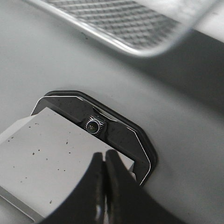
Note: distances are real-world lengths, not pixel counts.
Q1. How far is it from pixel column 128, row 180 over to pixel column 91, row 214?
A1. 2.3 cm

Q2. Estimate the camera's range to pixel column 128, row 180.
A2. 8.5 cm

Q3. how much farther is pixel column 216, row 11 compared to pixel column 117, row 193
A3. 13.0 cm

Q4. Checking: how far is pixel column 119, row 196 from pixel column 117, row 193?
A4. 0.2 cm

Q5. Estimate the distance that separates pixel column 216, row 11 and pixel column 91, row 189.
A5. 19.8 cm

Q6. Depth to pixel column 91, row 189, please.
A6. 7.9 cm

Q7. Has pixel column 91, row 214 got more than 13 cm of space between it and the camera?
A7. No

